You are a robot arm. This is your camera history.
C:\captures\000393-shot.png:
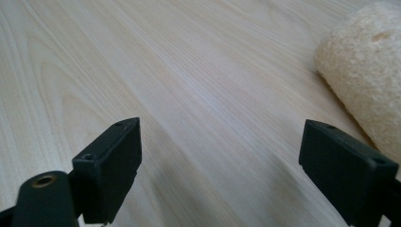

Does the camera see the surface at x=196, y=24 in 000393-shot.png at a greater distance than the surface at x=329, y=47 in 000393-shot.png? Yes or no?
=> yes
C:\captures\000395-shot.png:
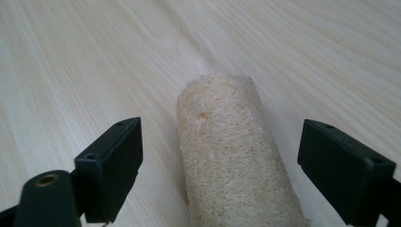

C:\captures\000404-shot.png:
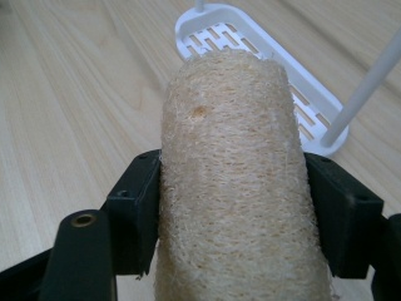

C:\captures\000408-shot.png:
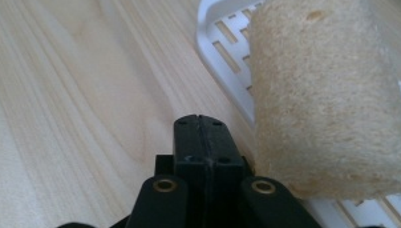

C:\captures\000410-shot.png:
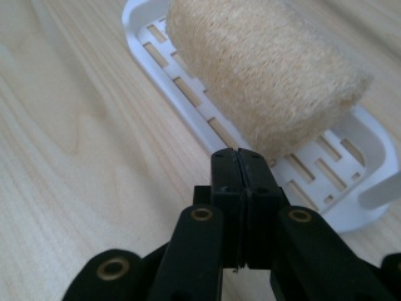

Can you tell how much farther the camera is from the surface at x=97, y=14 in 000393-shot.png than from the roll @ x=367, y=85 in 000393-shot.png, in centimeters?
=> 8.5 centimetres
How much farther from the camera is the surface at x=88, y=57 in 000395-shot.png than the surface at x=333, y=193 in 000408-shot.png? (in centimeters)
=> 5.7 centimetres
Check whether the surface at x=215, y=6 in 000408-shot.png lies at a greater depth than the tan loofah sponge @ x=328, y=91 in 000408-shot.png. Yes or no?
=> yes
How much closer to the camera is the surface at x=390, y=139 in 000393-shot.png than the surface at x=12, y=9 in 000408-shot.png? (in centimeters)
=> 6.6 centimetres
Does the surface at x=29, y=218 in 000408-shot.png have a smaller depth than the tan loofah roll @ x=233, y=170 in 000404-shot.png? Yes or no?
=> no
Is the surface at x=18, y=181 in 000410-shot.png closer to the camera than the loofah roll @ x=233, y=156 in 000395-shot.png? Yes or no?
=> no
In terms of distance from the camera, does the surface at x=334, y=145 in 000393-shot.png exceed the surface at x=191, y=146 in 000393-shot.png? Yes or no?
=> no
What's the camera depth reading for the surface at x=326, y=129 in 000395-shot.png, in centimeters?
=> 8.1 centimetres
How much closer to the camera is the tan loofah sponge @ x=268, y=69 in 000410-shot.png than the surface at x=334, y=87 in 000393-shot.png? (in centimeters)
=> 2.7 centimetres
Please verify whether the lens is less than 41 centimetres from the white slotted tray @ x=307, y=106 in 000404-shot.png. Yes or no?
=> yes
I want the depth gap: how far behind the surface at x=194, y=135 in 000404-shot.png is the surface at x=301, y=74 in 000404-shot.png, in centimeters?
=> 12.0 centimetres
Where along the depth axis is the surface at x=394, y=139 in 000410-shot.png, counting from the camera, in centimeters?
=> 13.4 centimetres
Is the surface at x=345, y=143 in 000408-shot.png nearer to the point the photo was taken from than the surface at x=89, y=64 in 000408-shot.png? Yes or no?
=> yes
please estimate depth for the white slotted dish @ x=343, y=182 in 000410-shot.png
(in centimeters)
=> 12.3 centimetres
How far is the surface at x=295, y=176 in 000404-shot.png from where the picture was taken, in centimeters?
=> 8.0 centimetres
